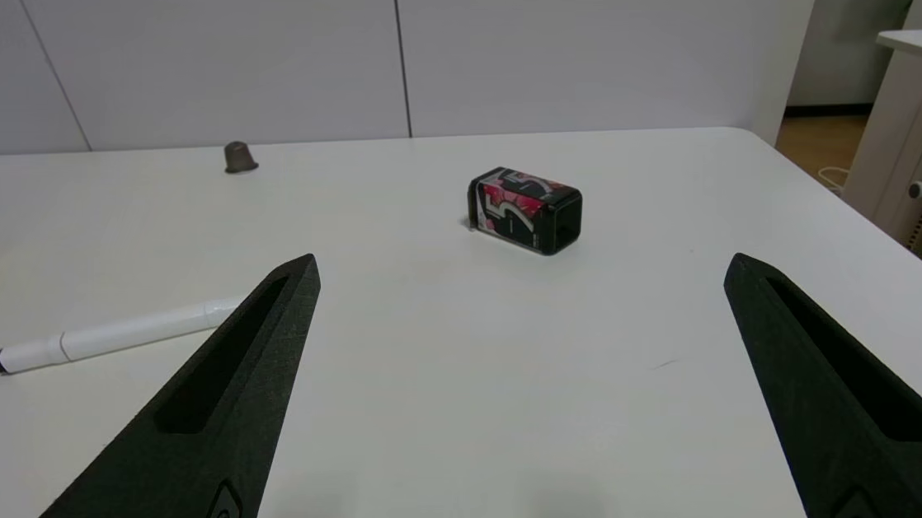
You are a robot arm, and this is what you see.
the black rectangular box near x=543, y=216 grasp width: 5.1 centimeters.
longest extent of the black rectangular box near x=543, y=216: 9.1 centimeters.
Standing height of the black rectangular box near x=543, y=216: 4.5 centimeters.
